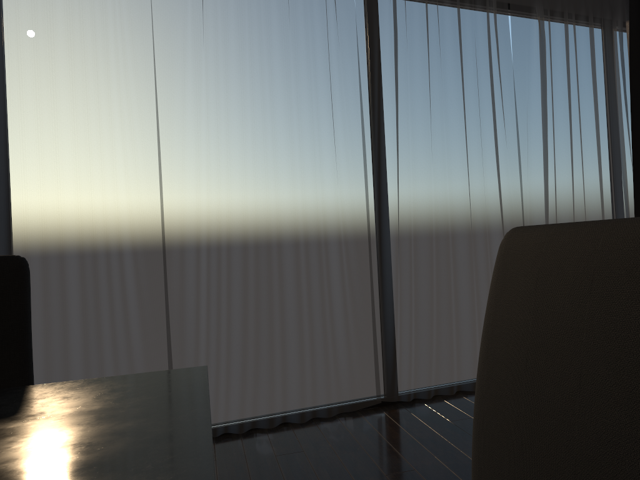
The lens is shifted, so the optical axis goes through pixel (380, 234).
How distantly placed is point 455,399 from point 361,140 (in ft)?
5.31

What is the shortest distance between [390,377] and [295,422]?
592 mm

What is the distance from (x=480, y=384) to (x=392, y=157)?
2513mm

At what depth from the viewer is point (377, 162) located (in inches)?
127

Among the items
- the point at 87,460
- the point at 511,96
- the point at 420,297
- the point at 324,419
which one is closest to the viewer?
the point at 87,460

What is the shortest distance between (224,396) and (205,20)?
1.95 metres

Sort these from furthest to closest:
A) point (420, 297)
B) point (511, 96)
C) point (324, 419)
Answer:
point (511, 96)
point (420, 297)
point (324, 419)

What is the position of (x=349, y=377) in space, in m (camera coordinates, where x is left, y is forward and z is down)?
(0.17, 3.06, 0.79)

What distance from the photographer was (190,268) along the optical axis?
2.75 metres

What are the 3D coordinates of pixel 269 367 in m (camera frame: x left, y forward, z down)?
(0.58, 2.88, 0.69)

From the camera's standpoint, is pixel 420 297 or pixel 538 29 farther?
pixel 538 29

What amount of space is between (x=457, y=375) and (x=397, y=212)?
1.10 meters

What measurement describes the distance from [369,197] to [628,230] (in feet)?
8.62

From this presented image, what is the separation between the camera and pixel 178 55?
2.78 meters

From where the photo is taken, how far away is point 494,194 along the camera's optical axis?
3.49 meters

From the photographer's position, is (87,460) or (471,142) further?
(471,142)

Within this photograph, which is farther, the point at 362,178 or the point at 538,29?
the point at 538,29

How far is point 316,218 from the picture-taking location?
3.01 metres

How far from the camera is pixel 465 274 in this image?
339cm

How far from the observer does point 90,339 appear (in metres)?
2.58

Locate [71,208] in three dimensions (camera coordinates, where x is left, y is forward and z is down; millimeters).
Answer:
(1439, 2562, -122)

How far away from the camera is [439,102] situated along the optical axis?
3.36 meters

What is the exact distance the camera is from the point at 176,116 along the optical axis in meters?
2.76
